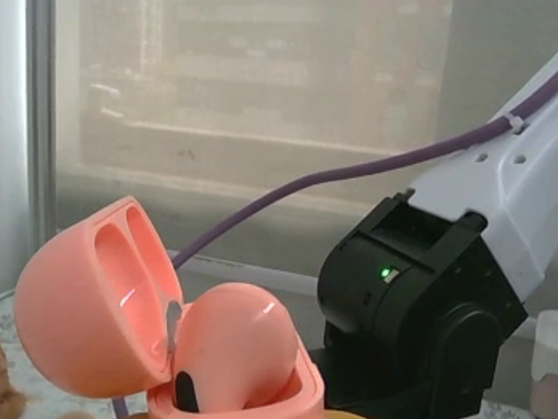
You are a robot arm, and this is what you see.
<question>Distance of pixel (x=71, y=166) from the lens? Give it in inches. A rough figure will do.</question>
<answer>roughly 39 in</answer>
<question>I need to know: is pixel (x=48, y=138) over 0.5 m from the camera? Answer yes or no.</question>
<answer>yes</answer>
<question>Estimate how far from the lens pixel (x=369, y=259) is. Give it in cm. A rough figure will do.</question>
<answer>roughly 30 cm</answer>
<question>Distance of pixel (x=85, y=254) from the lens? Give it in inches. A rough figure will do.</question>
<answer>roughly 3 in</answer>
